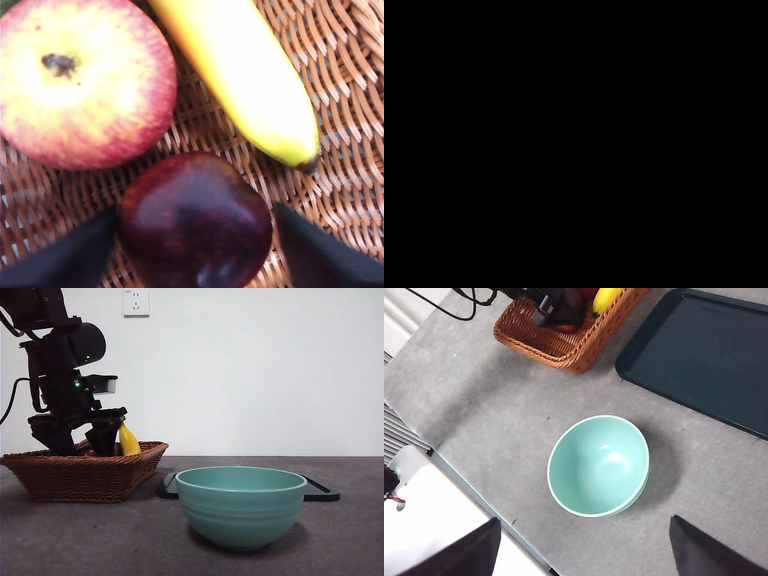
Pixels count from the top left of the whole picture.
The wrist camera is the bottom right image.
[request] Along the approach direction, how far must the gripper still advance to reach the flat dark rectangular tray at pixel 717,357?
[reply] about 30.4 centimeters
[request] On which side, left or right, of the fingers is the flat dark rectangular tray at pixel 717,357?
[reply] right
